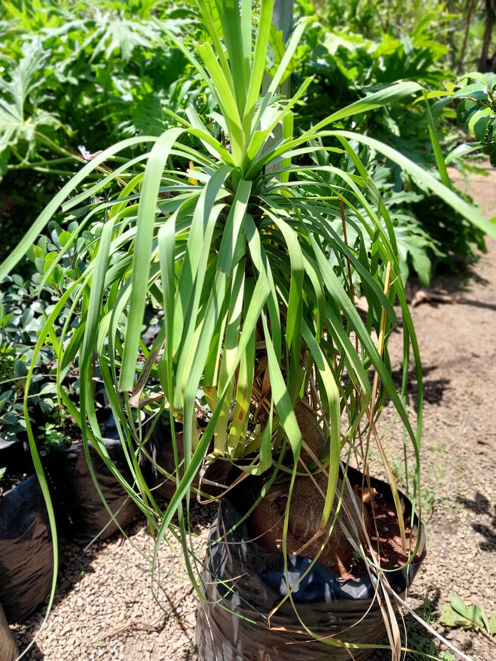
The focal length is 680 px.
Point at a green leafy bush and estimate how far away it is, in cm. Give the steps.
Position in the image: (395, 129)
Edges: (349, 34), (452, 268)
Span in the image = √((452 − 349)² + (268 − 34)²) = 256 px
Real span ≈ 80.1 cm
Depth = focal length × real span ÷ span in the image = 680 × 80.1 ÷ 256 = 212.8 cm
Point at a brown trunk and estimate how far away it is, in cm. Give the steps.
Position in the image: (307, 509)
Edges: (296, 405), (312, 558)
Span in the image = √((312 − 296)² + (558 − 405)²) = 154 px
Real span ≈ 25.8 cm
Depth = focal length × real span ÷ span in the image = 680 × 25.8 ÷ 154 = 113.9 cm
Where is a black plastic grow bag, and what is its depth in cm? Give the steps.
Position in the image: (83, 490)
Edges: (90, 541), (104, 412)
Span in the image = √((104 − 90)² + (541 − 412)²) = 130 px
Real span ≈ 27.7 cm
Depth = focal length × real span ÷ span in the image = 680 × 27.7 ÷ 130 = 144.9 cm
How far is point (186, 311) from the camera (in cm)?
90.4
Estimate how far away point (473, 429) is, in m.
1.795
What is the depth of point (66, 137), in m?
2.365
